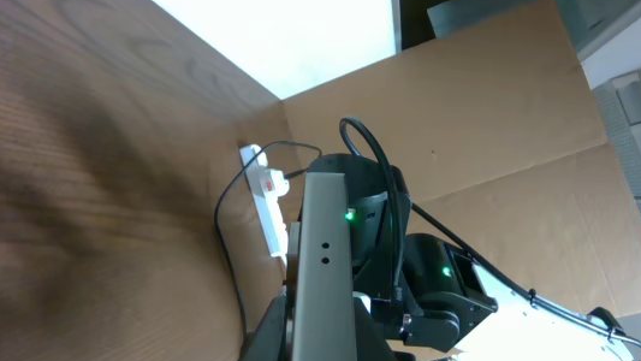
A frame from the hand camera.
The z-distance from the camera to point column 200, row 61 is 69.3 cm.
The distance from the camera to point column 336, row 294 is 8.2 cm.
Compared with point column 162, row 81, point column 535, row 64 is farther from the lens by 46.7 cm.
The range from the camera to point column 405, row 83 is 109.1 cm.
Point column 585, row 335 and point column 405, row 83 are 84.8 cm apart.
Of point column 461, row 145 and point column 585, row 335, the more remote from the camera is point column 461, row 145.
